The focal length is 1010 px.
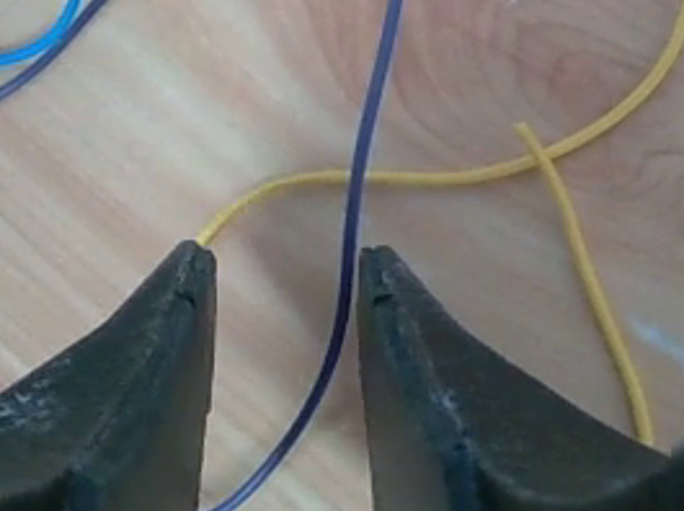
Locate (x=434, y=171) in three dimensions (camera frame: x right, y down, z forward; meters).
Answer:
(0.014, -0.013, 0.155)

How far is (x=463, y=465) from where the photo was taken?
0.236 ft

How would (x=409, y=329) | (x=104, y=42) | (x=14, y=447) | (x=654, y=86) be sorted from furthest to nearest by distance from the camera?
(x=104, y=42), (x=654, y=86), (x=409, y=329), (x=14, y=447)

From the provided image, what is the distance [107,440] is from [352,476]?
8.3 cm

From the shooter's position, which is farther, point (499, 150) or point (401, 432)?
point (499, 150)

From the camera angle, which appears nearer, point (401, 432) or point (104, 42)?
point (401, 432)

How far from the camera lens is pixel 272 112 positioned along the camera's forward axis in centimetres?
16.3

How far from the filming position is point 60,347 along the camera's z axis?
0.563 ft

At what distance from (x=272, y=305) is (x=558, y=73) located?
57mm

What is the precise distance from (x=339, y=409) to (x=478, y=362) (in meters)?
0.06

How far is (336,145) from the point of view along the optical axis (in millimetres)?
160

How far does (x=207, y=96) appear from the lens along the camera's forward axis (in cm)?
16.6

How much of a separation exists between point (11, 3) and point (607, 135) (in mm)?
107

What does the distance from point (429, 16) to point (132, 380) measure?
8.6 centimetres

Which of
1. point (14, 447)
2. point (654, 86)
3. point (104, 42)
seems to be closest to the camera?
point (14, 447)

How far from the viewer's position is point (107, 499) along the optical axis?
6.6cm

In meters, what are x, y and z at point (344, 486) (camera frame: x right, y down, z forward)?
(0.000, 0.035, 0.158)

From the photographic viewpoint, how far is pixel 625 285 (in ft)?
0.48

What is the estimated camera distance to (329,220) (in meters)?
0.16

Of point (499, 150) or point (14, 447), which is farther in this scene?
point (499, 150)

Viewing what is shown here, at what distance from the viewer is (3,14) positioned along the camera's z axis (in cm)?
17.7

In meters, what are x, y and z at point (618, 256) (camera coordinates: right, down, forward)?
(0.040, 0.000, 0.148)

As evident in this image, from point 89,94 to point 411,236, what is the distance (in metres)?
0.06
